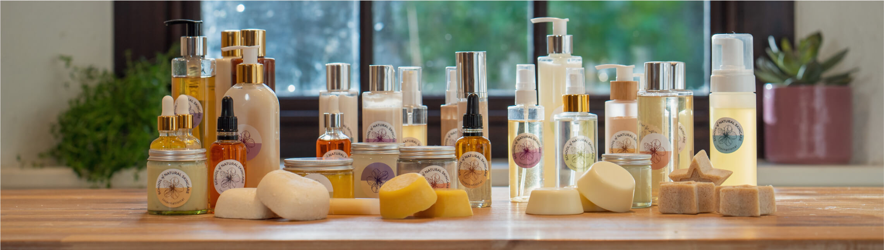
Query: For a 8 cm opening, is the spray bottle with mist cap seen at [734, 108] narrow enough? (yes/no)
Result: yes
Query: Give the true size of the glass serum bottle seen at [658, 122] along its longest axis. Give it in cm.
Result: Taking its longest dimension, the glass serum bottle seen at [658, 122] measures about 13.4 cm.
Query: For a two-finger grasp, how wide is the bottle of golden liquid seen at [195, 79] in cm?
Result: Side to side, the width of the bottle of golden liquid seen at [195, 79] is about 4.0 cm.
